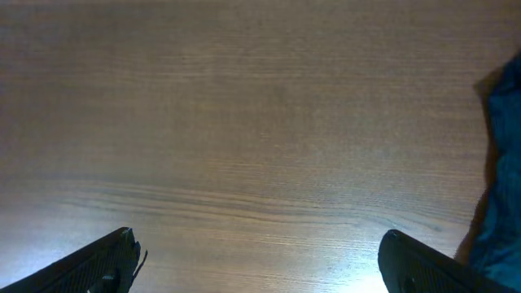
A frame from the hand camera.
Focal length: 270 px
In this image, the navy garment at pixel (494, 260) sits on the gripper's right.
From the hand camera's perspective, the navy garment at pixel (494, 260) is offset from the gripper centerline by 159 millimetres down.
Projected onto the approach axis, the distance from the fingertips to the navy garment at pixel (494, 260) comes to 137 millimetres.
